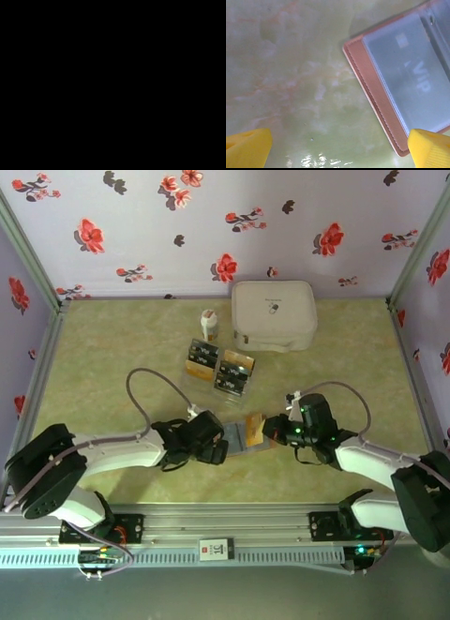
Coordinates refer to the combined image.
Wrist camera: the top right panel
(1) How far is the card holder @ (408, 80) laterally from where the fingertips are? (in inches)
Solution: right: 2.3 inches
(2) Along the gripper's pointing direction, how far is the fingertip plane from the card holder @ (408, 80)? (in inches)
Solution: 1.4 inches
